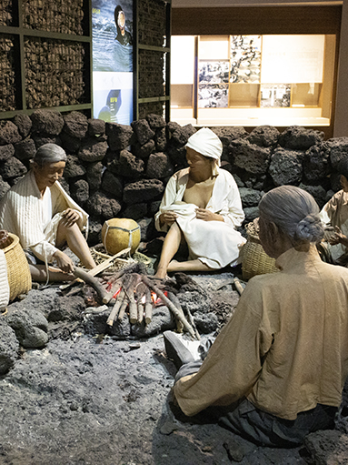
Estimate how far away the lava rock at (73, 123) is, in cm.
583.6
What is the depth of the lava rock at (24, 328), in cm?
386.1
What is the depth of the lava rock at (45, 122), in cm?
552.0
